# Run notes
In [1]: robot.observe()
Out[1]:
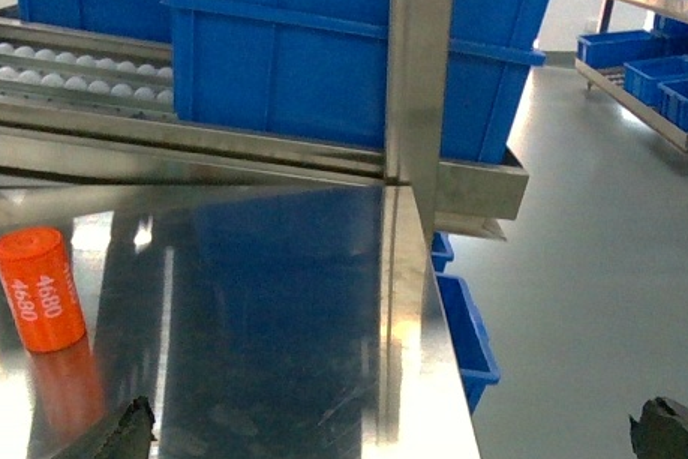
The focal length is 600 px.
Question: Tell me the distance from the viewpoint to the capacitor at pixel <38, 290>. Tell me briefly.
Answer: That's 42.0cm.

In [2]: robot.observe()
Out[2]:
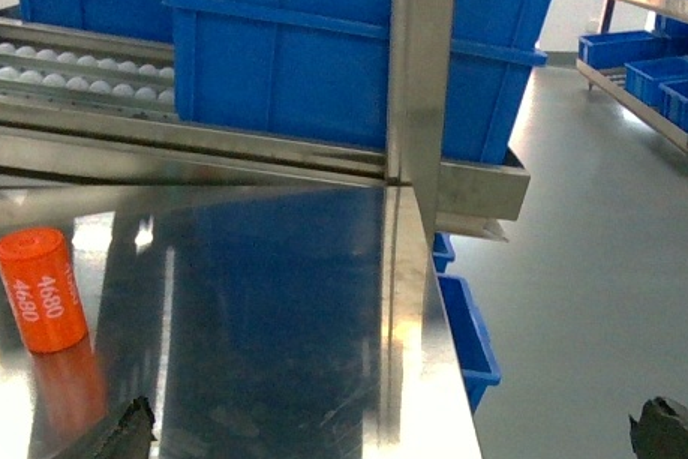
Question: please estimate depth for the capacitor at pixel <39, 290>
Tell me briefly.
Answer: The capacitor at pixel <39, 290> sits about 42.0cm away.

